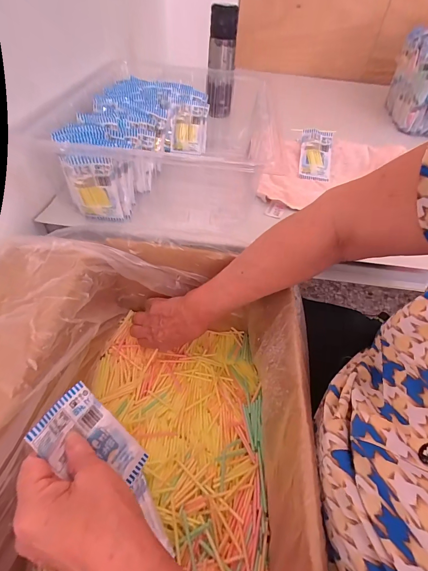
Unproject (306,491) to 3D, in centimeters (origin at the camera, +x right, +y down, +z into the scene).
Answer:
(7.5, 16.7, 23.8)

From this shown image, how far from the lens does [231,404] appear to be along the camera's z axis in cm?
43.4

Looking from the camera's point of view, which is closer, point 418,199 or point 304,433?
point 418,199

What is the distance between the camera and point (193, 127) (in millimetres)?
611

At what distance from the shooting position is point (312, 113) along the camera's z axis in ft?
4.50

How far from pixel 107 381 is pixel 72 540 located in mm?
274

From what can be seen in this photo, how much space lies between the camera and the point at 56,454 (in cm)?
24.7

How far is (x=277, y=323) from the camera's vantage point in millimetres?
362

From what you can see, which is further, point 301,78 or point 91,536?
point 301,78

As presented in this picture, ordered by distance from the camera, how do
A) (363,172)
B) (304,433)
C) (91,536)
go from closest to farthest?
(91,536)
(304,433)
(363,172)

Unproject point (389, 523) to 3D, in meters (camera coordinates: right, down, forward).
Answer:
(0.113, 0.153, 0.189)

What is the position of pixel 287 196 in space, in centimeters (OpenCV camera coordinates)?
(13.4, -16.2, 53.5)

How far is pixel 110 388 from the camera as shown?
442 millimetres

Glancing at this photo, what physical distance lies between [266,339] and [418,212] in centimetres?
21.2

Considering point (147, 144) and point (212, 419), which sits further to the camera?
point (147, 144)

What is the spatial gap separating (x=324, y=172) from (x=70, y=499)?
0.64 m

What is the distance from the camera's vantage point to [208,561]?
31.9 centimetres

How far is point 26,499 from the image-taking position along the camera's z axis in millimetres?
202

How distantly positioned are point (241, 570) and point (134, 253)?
386mm

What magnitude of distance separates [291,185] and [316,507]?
1.616 feet

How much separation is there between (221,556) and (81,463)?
0.21m

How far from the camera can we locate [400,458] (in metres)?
0.20

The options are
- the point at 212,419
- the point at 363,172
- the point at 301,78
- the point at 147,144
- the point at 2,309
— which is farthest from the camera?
the point at 301,78
